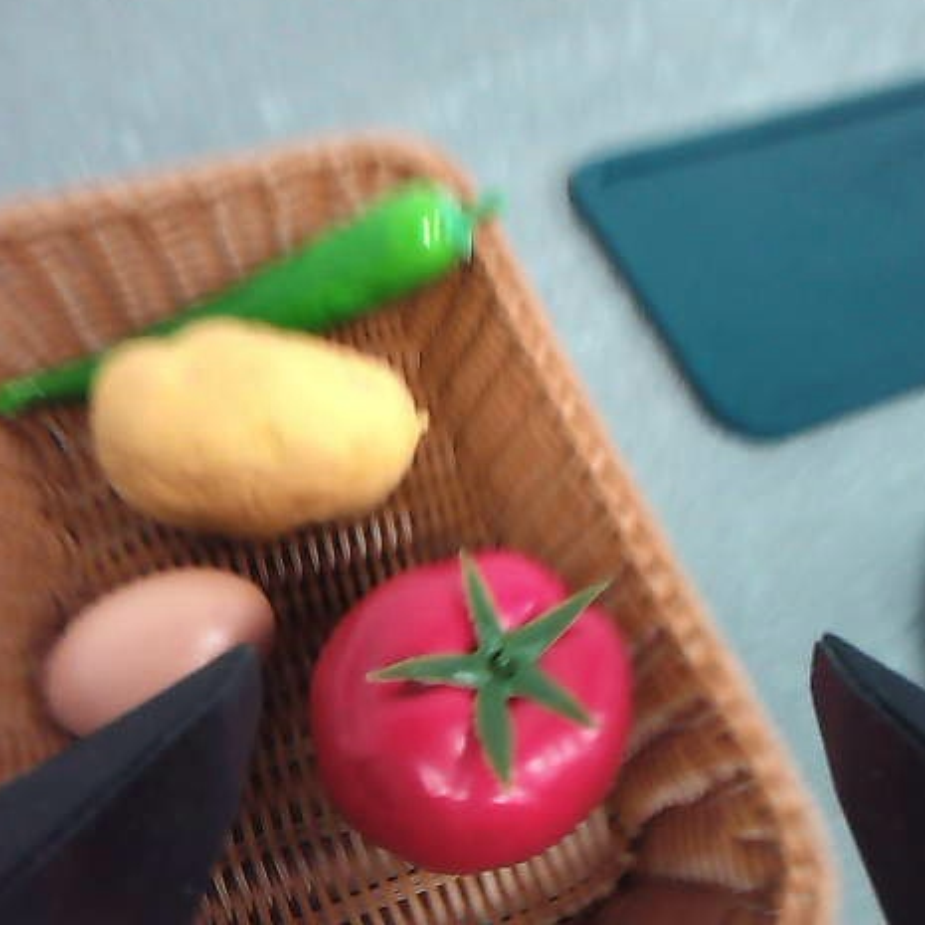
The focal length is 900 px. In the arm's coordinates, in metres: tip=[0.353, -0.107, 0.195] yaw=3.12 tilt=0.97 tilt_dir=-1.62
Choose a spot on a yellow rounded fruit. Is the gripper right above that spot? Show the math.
Yellow rounded fruit: pixel (247, 424)
Going straight down, the gripper lands at: (524, 834)
Gap right in the picture ≈ -0.079 m
Gap up in the picture ≈ 0.105 m
Picture right, in the arm's axes = (cos(yaw), sin(yaw)) = (cos(3.12), sin(3.12)) = (-1.000, 0.022)
Picture up, in the arm's axes = (-sin(yaw), cos(yaw)) = (-0.022, -1.000)
Move = gap right × picture right + gap up × picture up = -0.079 × (-1.000, 0.022) + 0.105 × (-0.022, -1.000) = (0.077, -0.107) m
Goal = tip + move = (0.353, -0.107) + (0.077, -0.107) = (0.430, -0.214) m
Distance to move = √(0.077² + (-0.107)²) = 0.132 m
Lined up (within 0.02 m)? 0.132 ≥ 0.02, so no
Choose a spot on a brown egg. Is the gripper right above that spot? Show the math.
Brown egg: pixel (148, 643)
Going straight down, the gripper lands at: (524, 834)
Gap right in the picture ≈ -0.099 m
Gap up in the picture ≈ 0.050 m
Picture right, in the arm's axes = (cos(yaw), sin(yaw)) = (cos(3.12), sin(3.12)) = (-1.000, 0.022)
Picture up, in the arm's axes = (-sin(yaw), cos(yaw)) = (-0.022, -1.000)
Move = gap right × picture right + gap up × picture up = -0.099 × (-1.000, 0.022) + 0.050 × (-0.022, -1.000) = (0.098, -0.052) m
Goal = tip + move = (0.353, -0.107) + (0.098, -0.052) = (0.451, -0.159) m
Distance to move = √(0.098² + (-0.052)²) = 0.111 m
Lined up (within 0.02 m)? 0.111 ≥ 0.02, so no
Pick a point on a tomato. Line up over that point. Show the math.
Tomato: pixel (472, 711)
Going straight down, the gripper lands at: (524, 834)
Gap right in the picture ≈ -0.013 m
Gap up in the picture ≈ 0.024 m
Picture right, in the arm's axes = (cos(yaw), sin(yaw)) = (cos(3.12), sin(3.12)) = (-1.000, 0.022)
Picture up, in the arm's axes = (-sin(yaw), cos(yaw)) = (-0.022, -1.000)
Move = gap right × picture right + gap up × picture up = -0.013 × (-1.000, 0.022) + 0.024 × (-0.022, -1.000) = (0.012, -0.024) m
Goal = tip + move = (0.353, -0.107) + (0.012, -0.024) = (0.365, -0.131) m
Distance to move = √(0.012² + (-0.024)²) = 0.027 m
Lined up before moving (within 0.02 m)? 0.027 ≥ 0.02, so no
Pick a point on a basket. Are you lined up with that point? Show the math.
Basket: pixel (546, 428)
Going straight down, the gripper lands at: (524, 834)
Gap right in the picture ≈ 0.005 m
Gap up in the picture ≈ 0.118 m
Picture right, in the arm's axes = (cos(yaw), sin(yaw)) = (cos(3.12), sin(3.12)) = (-1.000, 0.022)
Picture up, in the arm's axes = (-sin(yaw), cos(yaw)) = (-0.022, -1.000)
Move = gap right × picture right + gap up × picture up = 0.005 × (-1.000, 0.022) + 0.118 × (-0.022, -1.000) = (-0.008, -0.118) m
Goal = tip + move = (0.353, -0.107) + (-0.008, -0.118) = (0.345, -0.225) m
Distance to move = √((-0.008)² + (-0.118)²) = 0.118 m
Lined up (within 0.02 m)? 0.118 ≥ 0.02, so no
